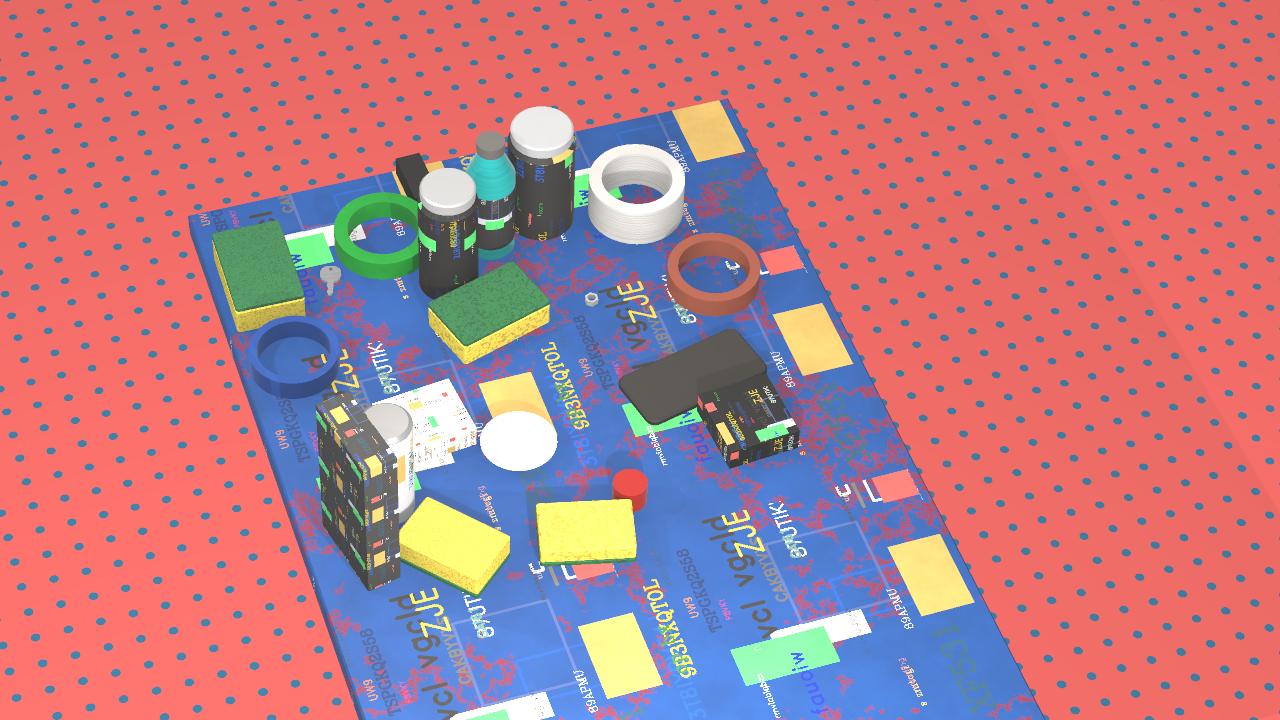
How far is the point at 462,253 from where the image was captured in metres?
3.343

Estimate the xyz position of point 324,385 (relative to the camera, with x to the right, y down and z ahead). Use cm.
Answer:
(-32.3, 2.6, 331.2)

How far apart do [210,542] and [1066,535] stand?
1.051m

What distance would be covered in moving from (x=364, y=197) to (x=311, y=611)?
637 mm

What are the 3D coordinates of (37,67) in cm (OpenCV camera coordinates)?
(-83.2, -40.4, 446.8)

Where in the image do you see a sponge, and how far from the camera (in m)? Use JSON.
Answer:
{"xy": [489, 312], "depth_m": 3.348}

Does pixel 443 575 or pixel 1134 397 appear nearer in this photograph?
pixel 443 575

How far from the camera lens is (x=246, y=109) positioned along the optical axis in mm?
4429

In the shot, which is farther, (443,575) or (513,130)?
(513,130)

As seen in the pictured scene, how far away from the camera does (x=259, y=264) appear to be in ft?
11.073

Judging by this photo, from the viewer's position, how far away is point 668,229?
346.9 cm

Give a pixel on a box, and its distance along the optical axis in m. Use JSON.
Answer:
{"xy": [748, 421], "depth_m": 3.273}

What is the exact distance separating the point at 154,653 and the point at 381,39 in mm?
1082

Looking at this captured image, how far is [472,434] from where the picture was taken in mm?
3261

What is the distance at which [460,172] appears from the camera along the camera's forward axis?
332.0cm

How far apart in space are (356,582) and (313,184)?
1.278 metres

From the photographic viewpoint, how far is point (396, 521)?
10.149 feet

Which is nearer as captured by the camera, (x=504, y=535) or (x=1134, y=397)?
(x=504, y=535)

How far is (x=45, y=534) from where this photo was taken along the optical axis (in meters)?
3.937
